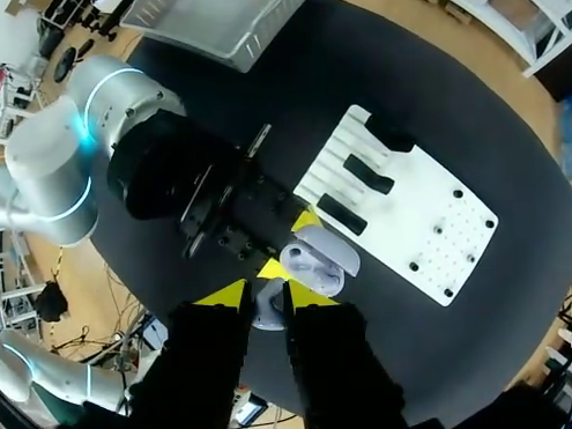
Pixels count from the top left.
Distance of the spot at column 307, row 272 from camera < 300 mm? -> yes
Is the spot at column 161, row 37 less than 500 mm away from where the picture was taken? -> yes
How much is the distance from the spot at column 200, row 52 to the spot at column 292, row 35? -> about 158 mm
Depth of the spot at column 245, row 137 from the viewer? -> about 342 mm
what depth is the spot at column 292, row 35 at -> about 320 mm
At what distance from the camera does the spot at column 200, row 52 appear? -> about 326 mm
